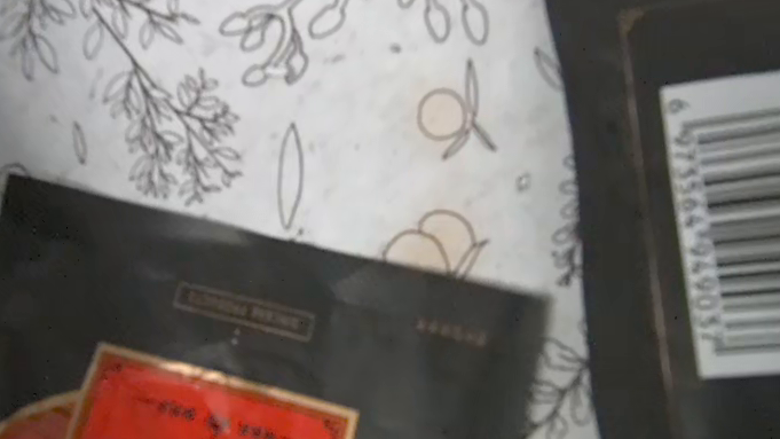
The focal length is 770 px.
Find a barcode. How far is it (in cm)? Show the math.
Position in the image: (734, 124)
Opposite edges: (728, 77), (771, 374)
Apparent size = √((771 − 728)² + (374 − 77)²) = 300 px
Real size ≈ 3.6 cm
Distance = focal length × real size ÷ apparent size = 770 × 3.6 ÷ 300 = 9.2 cm
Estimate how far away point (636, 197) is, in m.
0.099
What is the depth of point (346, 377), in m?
0.105
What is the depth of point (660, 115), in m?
0.101
